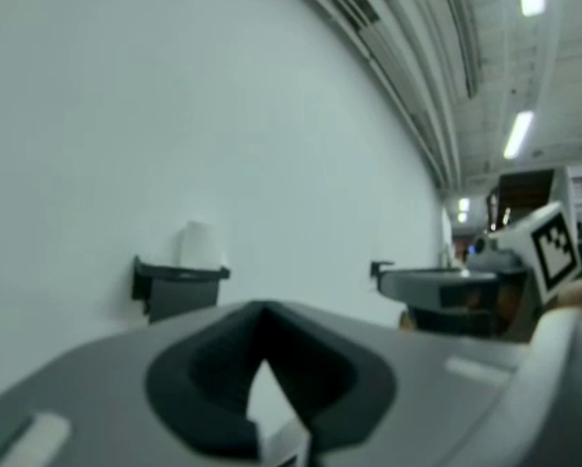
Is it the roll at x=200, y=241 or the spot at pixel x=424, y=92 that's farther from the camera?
The spot at pixel x=424, y=92.
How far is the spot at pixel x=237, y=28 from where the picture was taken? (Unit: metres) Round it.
0.47 metres.
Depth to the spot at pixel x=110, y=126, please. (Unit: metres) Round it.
0.28 metres.
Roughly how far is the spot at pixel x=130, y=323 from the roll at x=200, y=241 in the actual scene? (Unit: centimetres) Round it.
23 centimetres.
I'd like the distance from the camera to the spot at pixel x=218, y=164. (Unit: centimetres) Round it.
47 centimetres.
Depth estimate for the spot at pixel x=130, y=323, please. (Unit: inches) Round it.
14 inches.
